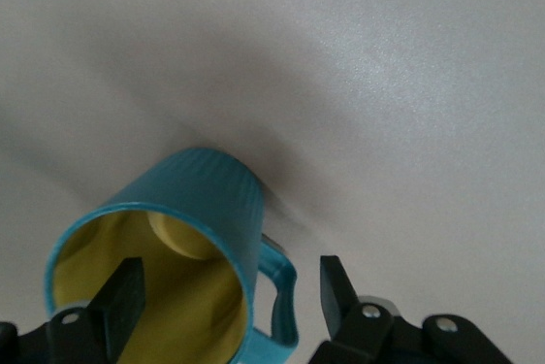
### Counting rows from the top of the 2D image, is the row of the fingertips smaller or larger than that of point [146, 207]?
Larger.

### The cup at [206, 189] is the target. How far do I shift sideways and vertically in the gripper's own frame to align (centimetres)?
Left: 1.2 centimetres / up: 3.3 centimetres.

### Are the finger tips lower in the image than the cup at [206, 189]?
Yes.

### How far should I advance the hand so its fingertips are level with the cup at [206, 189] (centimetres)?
1.1 centimetres.

